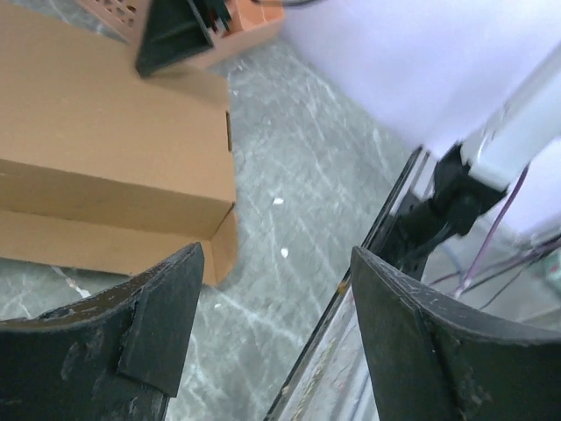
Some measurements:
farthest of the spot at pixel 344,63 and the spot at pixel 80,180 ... the spot at pixel 344,63
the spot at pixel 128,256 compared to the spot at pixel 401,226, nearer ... the spot at pixel 128,256
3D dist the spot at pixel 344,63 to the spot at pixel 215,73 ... 322 mm
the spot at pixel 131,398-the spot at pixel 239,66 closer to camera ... the spot at pixel 131,398
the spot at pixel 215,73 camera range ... 510 mm
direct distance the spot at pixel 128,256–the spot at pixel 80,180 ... 71 mm
